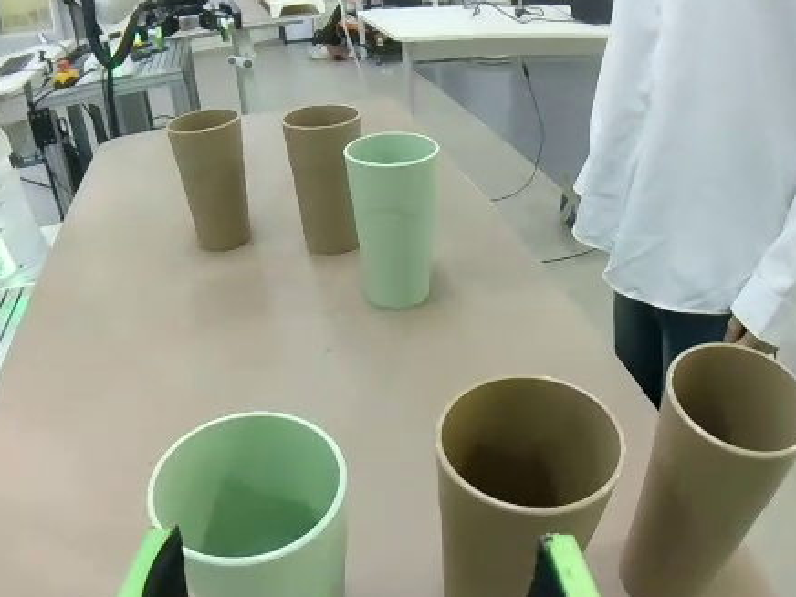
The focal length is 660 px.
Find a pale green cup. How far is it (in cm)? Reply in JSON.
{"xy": [408, 260], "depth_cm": 62.1}
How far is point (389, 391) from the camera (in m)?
0.558
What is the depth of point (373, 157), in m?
0.629
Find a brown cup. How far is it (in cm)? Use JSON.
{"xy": [528, 448], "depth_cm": 33.5}
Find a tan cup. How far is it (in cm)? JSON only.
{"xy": [209, 134], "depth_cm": 70.1}
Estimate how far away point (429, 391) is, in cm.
55.3
